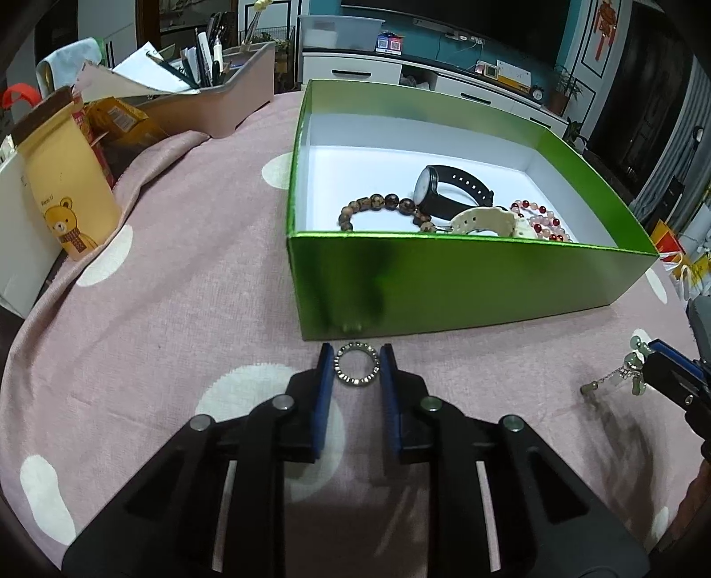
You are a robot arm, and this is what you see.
how far is the green box at pixel (445, 285) from the pink tablecloth at pixel (187, 290) in real life
[m] Roughly is fine. Leave out the unit.
0.14

Would you say the surface at (494, 384) is behind the green box at pixel (445, 285), depth-wise, from the camera's view?
Yep

Could you estimate how far the pink tablecloth at pixel (187, 290) is from the camera (m)? Roughly is fine. Leave out the unit.
0.14

Distance from the surface at (436, 148) to the surface at (137, 387) (m)? Roughly is fine. Leave out the unit.
0.32

Work out how far the surface at (377, 174) is from the camera's viewpoint. [m] Roughly is fine. Leave out the unit.
0.23

From this vantage point, how far off is the surface at (350, 265) (m)? Roughly is fine. Leave out the unit.
0.09

From this vantage point, how far off is the surface at (137, 387) (m)? Roughly is fine. Leave out the unit.
0.10

Depth of the surface at (188, 146) from the viewer (m)? Roughly is fine. Leave out the unit.
0.23

